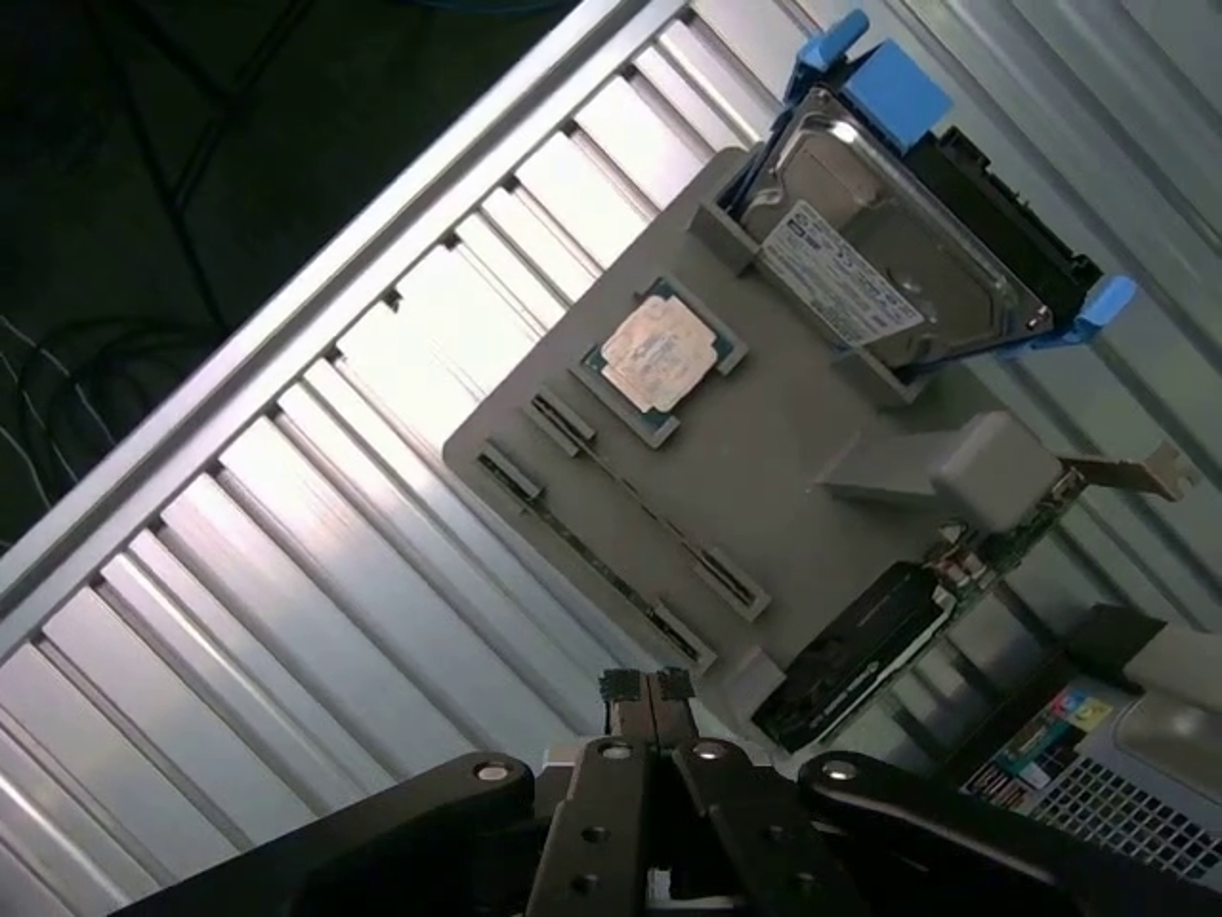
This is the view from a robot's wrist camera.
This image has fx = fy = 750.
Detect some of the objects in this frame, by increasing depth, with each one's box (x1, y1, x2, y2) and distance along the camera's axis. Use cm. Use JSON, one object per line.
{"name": "hard drive", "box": [739, 88, 1054, 369], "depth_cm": 25.5}
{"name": "CPU processor", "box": [582, 279, 741, 430], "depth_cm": 34.5}

